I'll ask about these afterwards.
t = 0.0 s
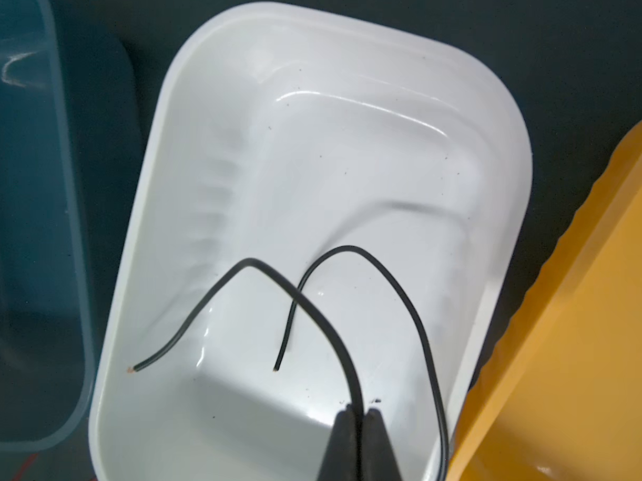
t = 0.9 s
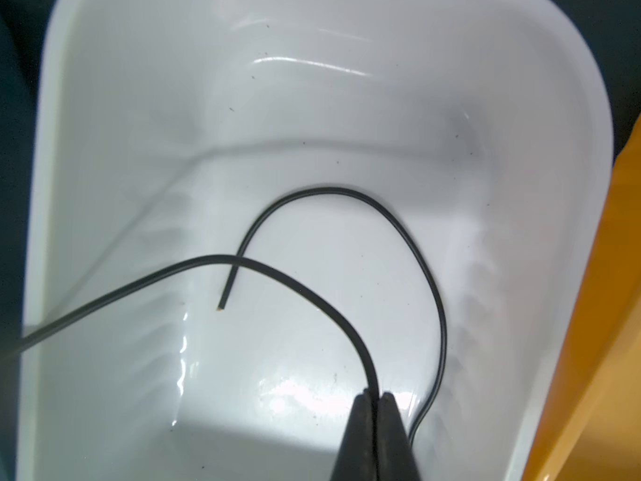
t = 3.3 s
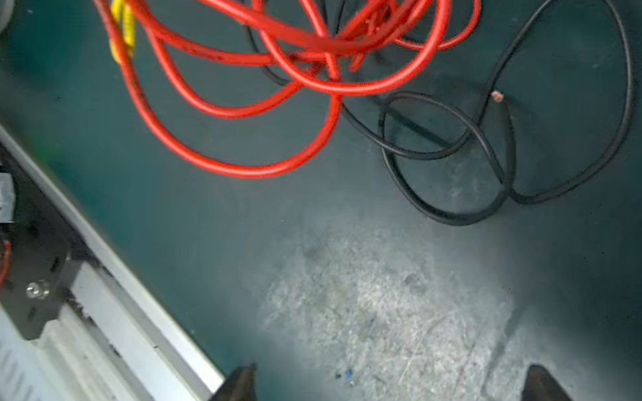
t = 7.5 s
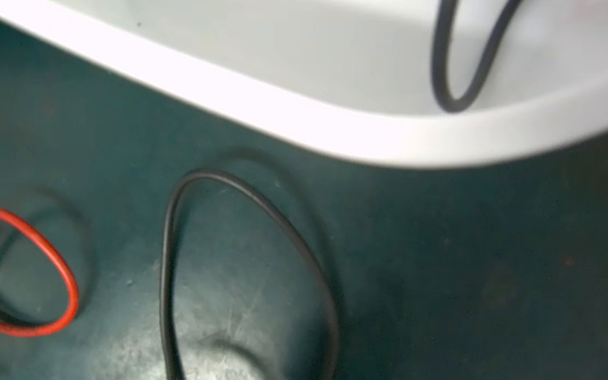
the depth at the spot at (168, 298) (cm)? 12.1
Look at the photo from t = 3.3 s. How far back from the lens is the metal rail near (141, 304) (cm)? 30.0
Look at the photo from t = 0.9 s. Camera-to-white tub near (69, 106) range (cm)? 10.5
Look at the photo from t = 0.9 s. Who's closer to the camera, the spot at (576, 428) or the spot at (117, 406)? spot at (576, 428)
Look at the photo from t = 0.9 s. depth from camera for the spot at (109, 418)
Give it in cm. 15.0
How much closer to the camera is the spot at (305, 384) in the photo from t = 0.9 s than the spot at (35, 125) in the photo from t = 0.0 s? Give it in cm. 9.6
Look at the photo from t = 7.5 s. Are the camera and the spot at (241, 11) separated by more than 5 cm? Yes
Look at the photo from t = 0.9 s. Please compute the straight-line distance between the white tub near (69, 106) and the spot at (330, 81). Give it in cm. 9.0
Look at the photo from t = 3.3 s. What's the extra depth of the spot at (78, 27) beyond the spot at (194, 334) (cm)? 8.0
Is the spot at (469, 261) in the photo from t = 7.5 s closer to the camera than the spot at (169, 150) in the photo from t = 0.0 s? Yes
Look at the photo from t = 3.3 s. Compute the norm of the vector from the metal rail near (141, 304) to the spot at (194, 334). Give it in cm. 4.6
